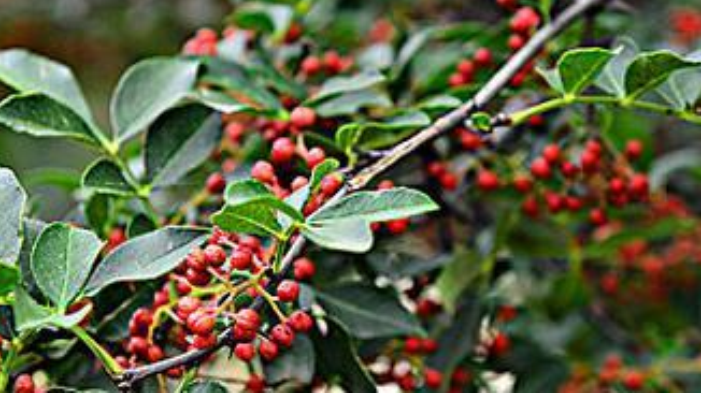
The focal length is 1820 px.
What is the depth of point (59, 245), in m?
0.371
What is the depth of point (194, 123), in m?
0.444
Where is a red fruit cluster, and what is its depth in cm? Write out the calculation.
Location: (220, 306)
Endpoints: (130, 331), (312, 273)
Apparent size = √((312 - 130)² + (331 - 273)²) = 191 px
Physical size ≈ 3.9 cm
Depth = focal length × physical size / apparent size = 1820 × 3.9 / 191 = 37.2 cm
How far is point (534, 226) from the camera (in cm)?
51.0
